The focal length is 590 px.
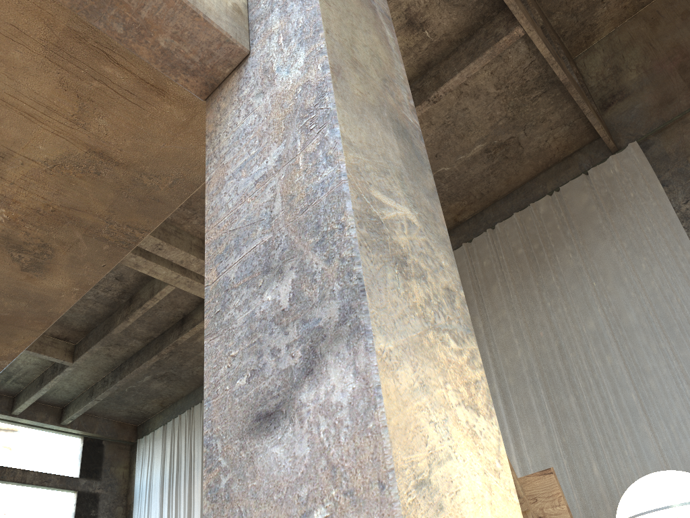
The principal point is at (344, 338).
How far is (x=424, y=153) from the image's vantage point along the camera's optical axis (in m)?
2.47

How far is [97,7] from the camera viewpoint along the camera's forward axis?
91.1 inches

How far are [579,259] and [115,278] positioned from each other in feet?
31.8

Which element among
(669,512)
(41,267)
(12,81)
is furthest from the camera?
(41,267)

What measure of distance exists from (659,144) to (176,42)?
33.8 feet

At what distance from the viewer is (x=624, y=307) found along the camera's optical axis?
31.9 feet

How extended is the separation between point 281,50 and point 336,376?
1.50m

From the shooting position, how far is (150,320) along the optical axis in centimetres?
1478

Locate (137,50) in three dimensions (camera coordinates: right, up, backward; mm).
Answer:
(-872, 1208, -2484)

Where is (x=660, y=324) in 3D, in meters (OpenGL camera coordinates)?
(4.95, 0.24, -9.28)

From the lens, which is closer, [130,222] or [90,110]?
[90,110]

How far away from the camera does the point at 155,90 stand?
3.24 metres

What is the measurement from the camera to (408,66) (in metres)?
9.51

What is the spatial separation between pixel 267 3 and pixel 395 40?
25.6 inches

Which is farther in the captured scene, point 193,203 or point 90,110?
point 193,203

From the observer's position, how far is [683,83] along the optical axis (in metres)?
10.4

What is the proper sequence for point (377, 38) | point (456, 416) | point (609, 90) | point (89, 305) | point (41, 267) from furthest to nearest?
point (89, 305) > point (609, 90) > point (41, 267) > point (377, 38) > point (456, 416)

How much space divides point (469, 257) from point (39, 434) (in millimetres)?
39561

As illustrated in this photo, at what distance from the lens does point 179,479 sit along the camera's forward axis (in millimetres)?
16992

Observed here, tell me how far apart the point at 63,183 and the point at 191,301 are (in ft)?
35.3

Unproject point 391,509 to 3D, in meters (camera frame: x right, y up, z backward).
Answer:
(0.10, -0.38, -1.31)

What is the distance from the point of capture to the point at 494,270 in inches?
463

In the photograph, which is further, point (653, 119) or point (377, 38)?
point (653, 119)
